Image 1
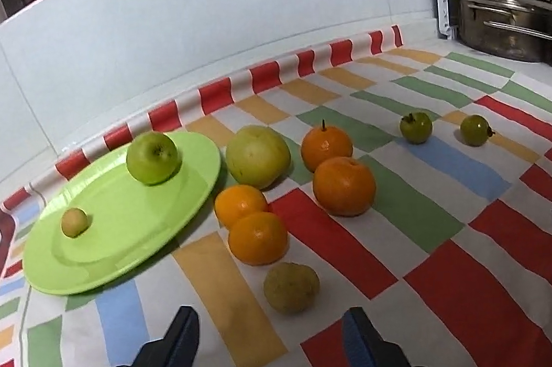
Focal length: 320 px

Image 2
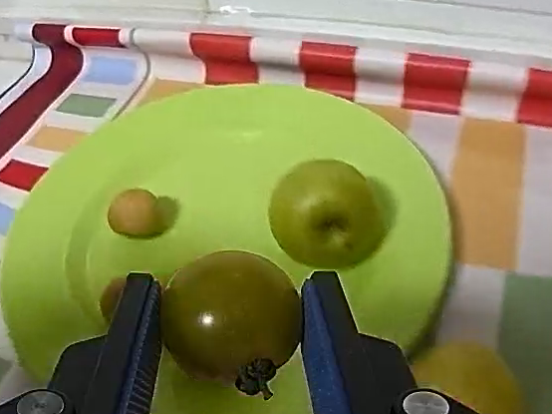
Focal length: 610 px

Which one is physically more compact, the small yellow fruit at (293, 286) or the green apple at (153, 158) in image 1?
The small yellow fruit
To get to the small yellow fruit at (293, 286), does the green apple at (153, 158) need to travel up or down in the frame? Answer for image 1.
Down
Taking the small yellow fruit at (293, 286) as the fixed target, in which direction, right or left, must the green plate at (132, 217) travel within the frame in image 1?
Right
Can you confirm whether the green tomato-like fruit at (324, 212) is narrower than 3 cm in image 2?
No
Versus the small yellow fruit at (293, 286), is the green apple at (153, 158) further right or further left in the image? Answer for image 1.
Left
